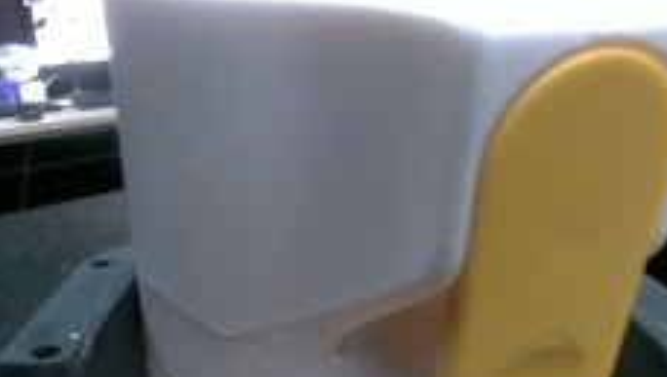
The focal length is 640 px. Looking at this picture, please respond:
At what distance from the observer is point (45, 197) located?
1869 millimetres

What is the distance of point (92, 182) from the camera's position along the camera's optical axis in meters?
1.934

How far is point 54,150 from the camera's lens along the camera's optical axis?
6.057ft

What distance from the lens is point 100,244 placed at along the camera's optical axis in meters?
0.259

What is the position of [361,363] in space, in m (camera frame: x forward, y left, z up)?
(0.054, -0.002, -0.015)

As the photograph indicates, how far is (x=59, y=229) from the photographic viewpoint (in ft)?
0.916

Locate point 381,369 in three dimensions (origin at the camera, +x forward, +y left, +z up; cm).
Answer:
(5.4, -0.4, -1.6)

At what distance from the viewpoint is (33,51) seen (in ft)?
5.625

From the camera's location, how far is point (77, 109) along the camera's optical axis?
5.199ft

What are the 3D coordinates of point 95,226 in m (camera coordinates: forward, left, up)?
(0.281, 0.109, -0.017)

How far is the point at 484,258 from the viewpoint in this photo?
0.152 feet

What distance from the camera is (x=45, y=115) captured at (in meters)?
1.514
